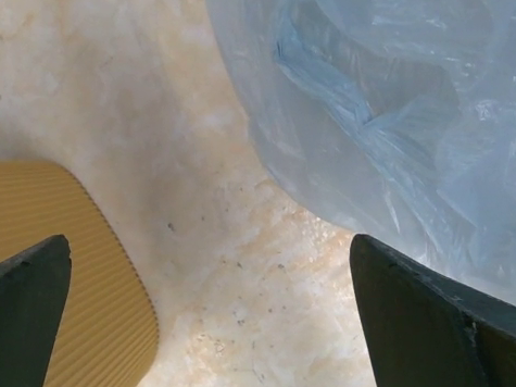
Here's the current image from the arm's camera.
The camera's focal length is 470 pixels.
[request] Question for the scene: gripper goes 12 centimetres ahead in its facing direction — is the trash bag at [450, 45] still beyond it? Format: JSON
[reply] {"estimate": false}
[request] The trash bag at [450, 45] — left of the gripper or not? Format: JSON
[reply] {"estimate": false}
